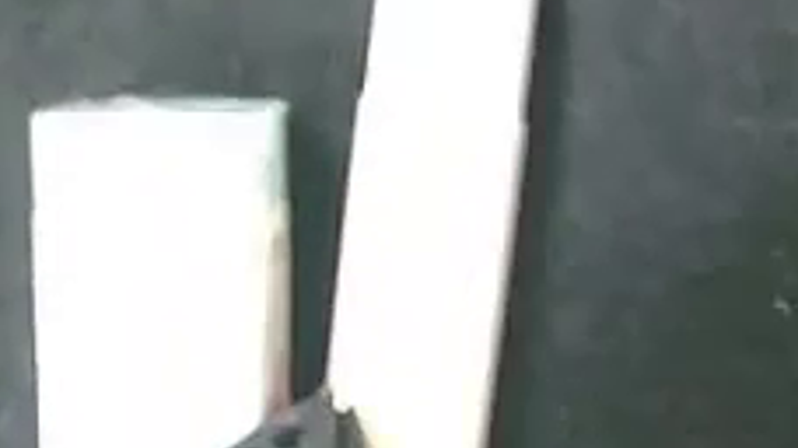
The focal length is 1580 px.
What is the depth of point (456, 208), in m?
0.124
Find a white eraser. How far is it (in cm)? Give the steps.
Position in the image: (159, 323)
Endpoints: (36, 337), (288, 330)
Span in the image = √((288 − 36)² + (337 − 330)²) = 252 px
Real span ≈ 1.9 cm
Distance from the camera = focal length × real span / span in the image = 1580 × 1.9 / 252 = 11.9 cm
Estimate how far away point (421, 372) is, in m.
0.127
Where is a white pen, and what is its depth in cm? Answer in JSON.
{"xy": [421, 337], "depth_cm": 12.6}
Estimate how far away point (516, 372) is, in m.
0.130
